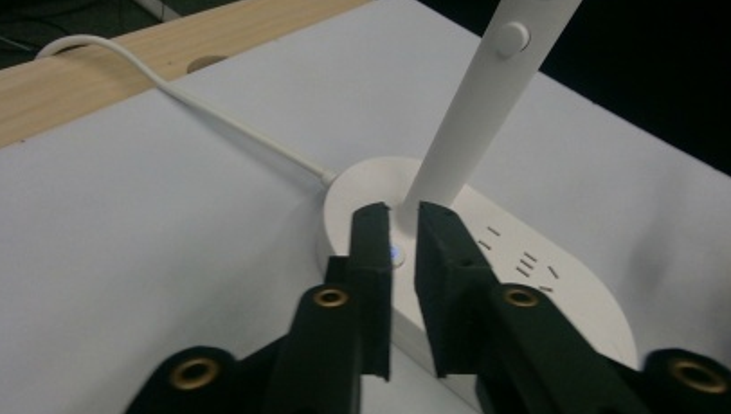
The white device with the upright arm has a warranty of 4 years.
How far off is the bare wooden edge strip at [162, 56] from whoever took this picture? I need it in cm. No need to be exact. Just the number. 33
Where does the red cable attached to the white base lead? The cable is white, not red, and it runs over the wooden edge of the table.
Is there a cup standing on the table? No, there is no cup on the table.
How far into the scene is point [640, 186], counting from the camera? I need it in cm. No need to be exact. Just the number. 33
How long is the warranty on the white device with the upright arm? 4 years
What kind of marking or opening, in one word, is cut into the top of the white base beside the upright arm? Slots
